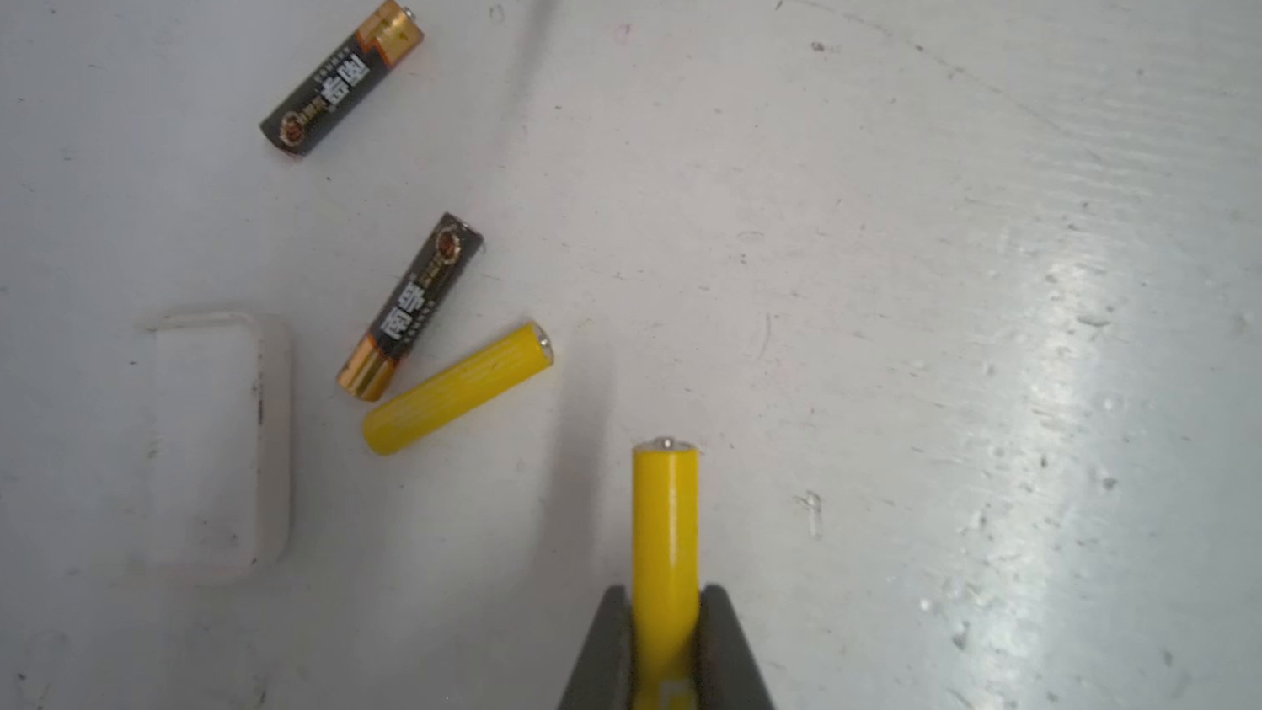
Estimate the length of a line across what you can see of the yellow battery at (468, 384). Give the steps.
Real size ≈ 4.5 cm
Opposite edges: (367, 440), (548, 340)
Size in the image = sqrt((548 - 367)^2 + (440 - 340)^2) = 207 px
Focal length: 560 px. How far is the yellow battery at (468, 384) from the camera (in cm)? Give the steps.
Distance = focal length * real size / size in the image = 560 * 4.5 / 207 = 12.2 cm
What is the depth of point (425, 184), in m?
0.140
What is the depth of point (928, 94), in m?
0.127
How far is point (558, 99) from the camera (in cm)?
13.8
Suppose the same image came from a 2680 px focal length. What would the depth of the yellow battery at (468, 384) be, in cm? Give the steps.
Distance = focal length * real size / size in the image = 2680 * 4.5 / 207 = 58.3 cm
